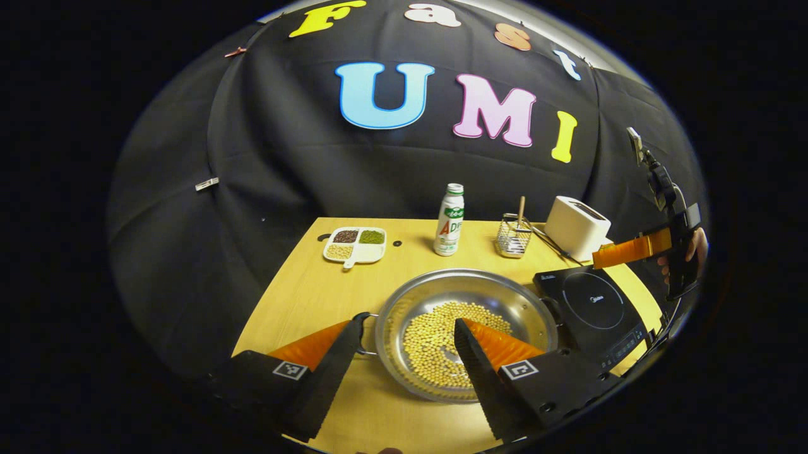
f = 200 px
<question>Where along the depth axis is the small divided dish, counting from the camera? A rough figure will do.</question>
<answer>497mm</answer>
<question>I'd like the distance from the camera to the white bottle. A rough figure will do.</question>
<answer>453mm</answer>
<question>What's the actual width across the small divided dish? A rough figure will do.</question>
<answer>159mm</answer>
